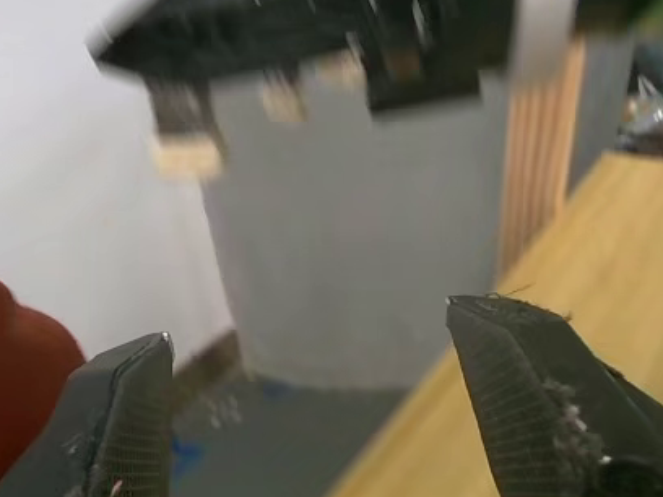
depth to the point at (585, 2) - 18 cm.
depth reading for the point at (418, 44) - 17 cm.
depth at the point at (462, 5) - 17 cm.
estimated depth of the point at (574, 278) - 46 cm.
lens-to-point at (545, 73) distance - 20 cm.
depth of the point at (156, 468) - 8 cm.
